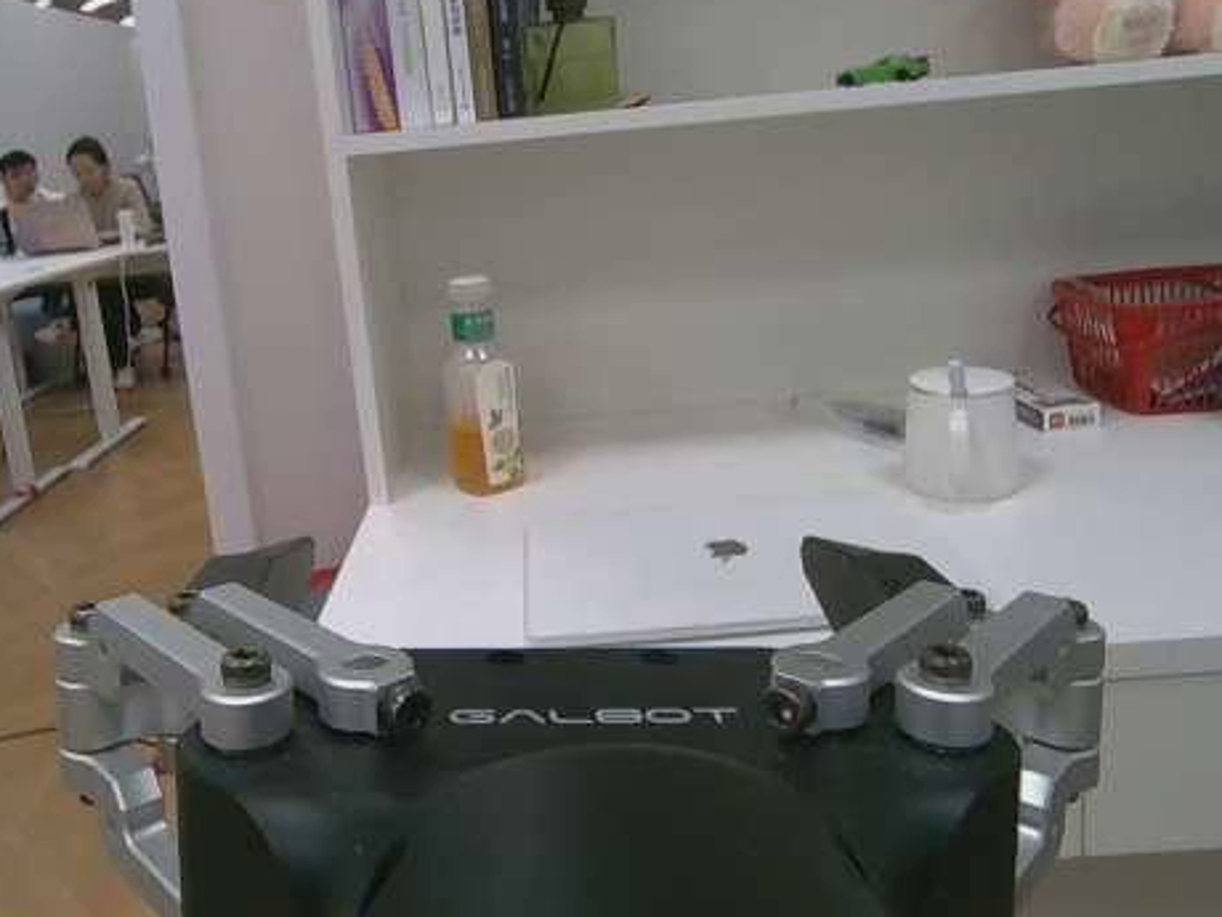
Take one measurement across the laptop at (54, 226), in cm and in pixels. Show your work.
True size ~ 36.6 cm
Edge pixels: (15, 233), (91, 220)
Size in the image = sqrt((91 - 15)**2 + (233 - 220)**2) = 77 px
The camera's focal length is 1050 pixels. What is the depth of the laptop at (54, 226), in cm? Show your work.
Depth = focal length * true size / size in the image = 1050 * 36.6 / 77 = 499.1 cm
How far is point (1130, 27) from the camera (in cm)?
90.0
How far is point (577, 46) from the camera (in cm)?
101.7
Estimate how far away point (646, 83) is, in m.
1.143
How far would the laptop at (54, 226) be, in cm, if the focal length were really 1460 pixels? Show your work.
Depth = focal length * true size / size in the image = 1460 * 36.6 / 77 = 694.0 cm
